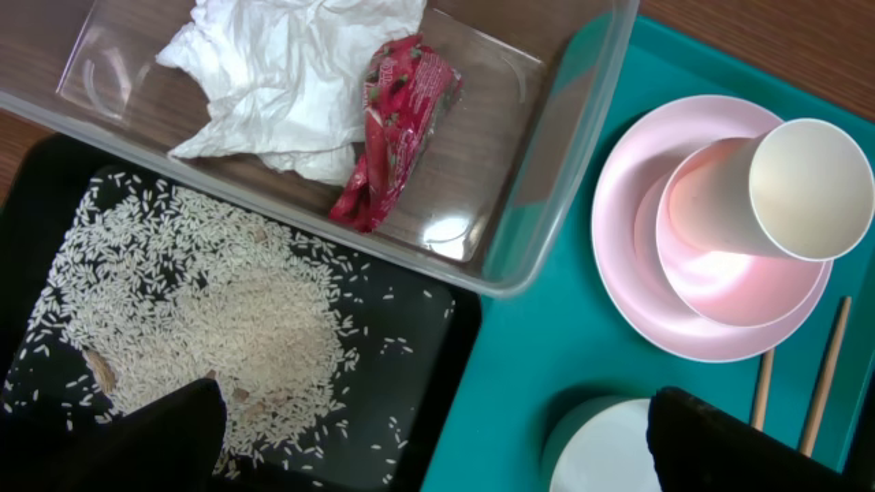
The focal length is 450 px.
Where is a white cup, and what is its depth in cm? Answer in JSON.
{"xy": [786, 192], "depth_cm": 26.1}
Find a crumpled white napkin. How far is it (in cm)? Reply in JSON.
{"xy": [294, 82], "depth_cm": 26.2}
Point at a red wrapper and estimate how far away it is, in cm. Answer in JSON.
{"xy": [398, 130], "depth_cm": 24.8}
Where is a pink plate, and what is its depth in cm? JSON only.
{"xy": [643, 260], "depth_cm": 31.1}
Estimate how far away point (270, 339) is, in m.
0.29
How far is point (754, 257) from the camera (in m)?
0.32
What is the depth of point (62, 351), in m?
0.28
